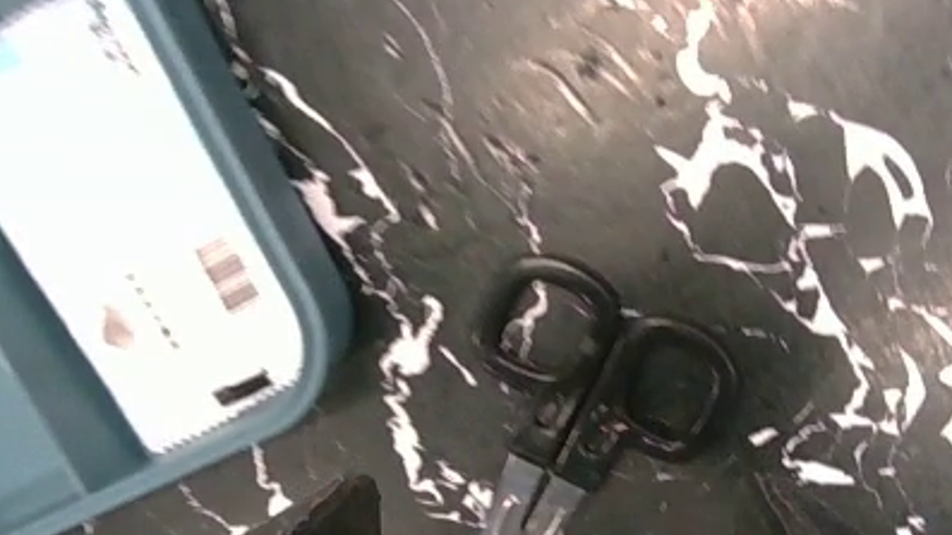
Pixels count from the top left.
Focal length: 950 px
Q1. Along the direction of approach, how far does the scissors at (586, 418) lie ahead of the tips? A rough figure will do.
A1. 5 cm

